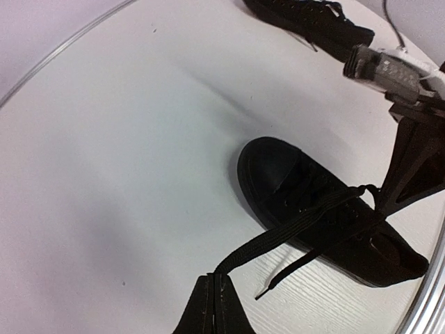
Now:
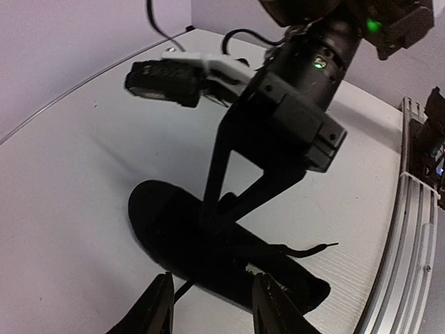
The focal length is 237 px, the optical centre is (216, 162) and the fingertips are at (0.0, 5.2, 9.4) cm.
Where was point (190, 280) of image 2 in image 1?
[310, 252]
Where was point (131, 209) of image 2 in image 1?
[250, 169]
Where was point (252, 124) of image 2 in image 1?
out of view
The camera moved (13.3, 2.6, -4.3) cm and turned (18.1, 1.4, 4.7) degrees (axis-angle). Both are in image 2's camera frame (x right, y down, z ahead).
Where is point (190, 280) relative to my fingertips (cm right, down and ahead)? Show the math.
Same point in image 1: (310, 252)
Lens distortion: too large to triangulate
Estimated depth ≈ 23.4 cm
Right of the camera ≈ -2.9 cm
Down from the camera ≈ 12.8 cm
From the fingertips = (right, down, depth) - fingertips = (-2.9, 12.8, 23.4) - (0.0, 5.2, 9.4) = (-2.9, 7.6, 14.0) cm
If I closed now, would that point be between the fingertips? no
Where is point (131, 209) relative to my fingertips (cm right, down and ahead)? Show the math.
Same point in image 1: (250, 169)
Lens distortion: small
Corrected for the turn = (250, 169) rotated by (-18.1, -1.4, -4.7) degrees = (250, 244)
Disparity in x = 250 - 131 = 119 px
Pixels from centre = 250 - 216 = 34 px
Depth = (focal length * move right - pixels from centre * move ahead) / disparity = (237 * 13.3 - 34 * (-4.3)) / 119 = (3152.1 - (-146.2)) / 119 = 3298.3 / 119 = 27.7 cm
Right of the camera ≈ -10.5 cm
Down from the camera ≈ 5.8 cm
From the fingertips = (right, down, depth) - fingertips = (-10.5, 5.8, 27.7) - (0.0, 5.2, 9.4) = (-10.5, 0.6, 18.3) cm
If I closed now, would that point be between the fingertips? no
